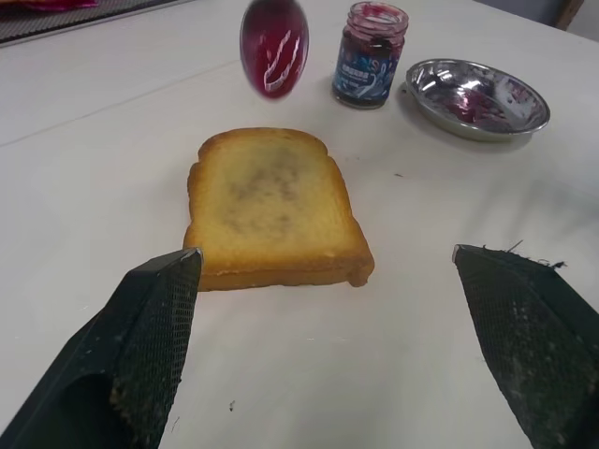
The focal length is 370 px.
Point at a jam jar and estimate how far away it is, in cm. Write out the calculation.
Pixel: (372, 39)
Endpoints: (340, 47), (397, 63)
Size in the image = √((397 − 340)² + (63 − 47)²) = 59 px
Real size ≈ 5.2 cm
Depth = focal length × real size ÷ size in the image = 370 × 5.2 ÷ 59 = 32.6 cm
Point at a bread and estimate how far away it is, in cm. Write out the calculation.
Pixel: (273, 224)
Endpoints: (190, 210), (349, 205)
Size in the image = √((349 − 190)² + (210 − 205)²) = 159 px
Real size ≈ 9.8 cm
Depth = focal length × real size ÷ size in the image = 370 × 9.8 ÷ 159 = 22.8 cm
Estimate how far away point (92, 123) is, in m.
0.298
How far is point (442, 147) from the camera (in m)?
0.327
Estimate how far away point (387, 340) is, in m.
0.199
